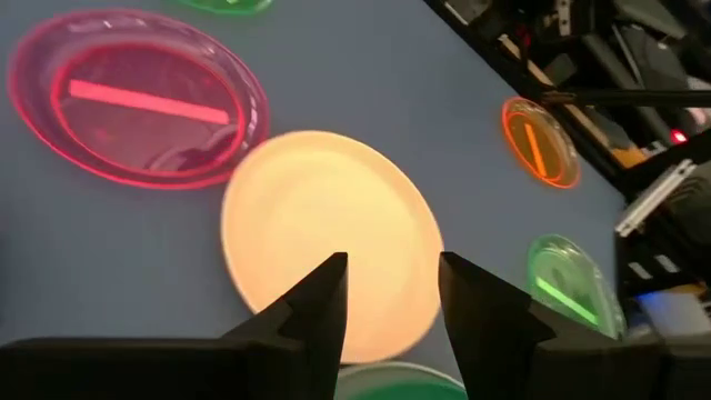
Moving sideways at a steady speed, the small pink plate at column 139, row 101 would exit the picture quickest by heading which way, left or right?
left
If the small pink plate at column 139, row 101 must end up exactly halfway across the photo, which way does it travel, left or right?
right
